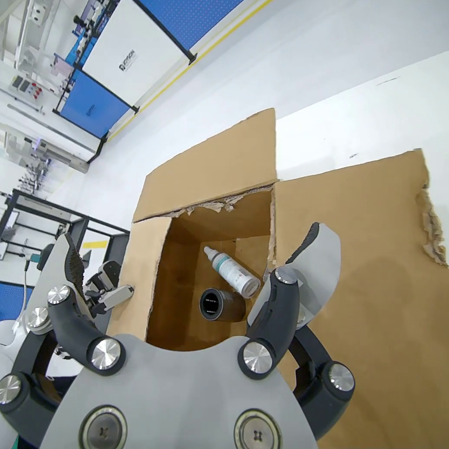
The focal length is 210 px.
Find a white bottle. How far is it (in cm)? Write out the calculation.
Location: (231, 269)
Edges: (223, 278), (237, 261)
Apparent size = √((237 - 223)² + (278 - 261)²) = 22 px
Real size ≈ 4.0 cm
Distance = focal length · real size / apparent size = 210 · 4.0 / 22 = 38.2 cm
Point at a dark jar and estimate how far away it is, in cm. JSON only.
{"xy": [222, 303], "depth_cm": 34.3}
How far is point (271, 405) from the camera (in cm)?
5.2
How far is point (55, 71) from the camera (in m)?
3.593
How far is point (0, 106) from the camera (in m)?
3.164
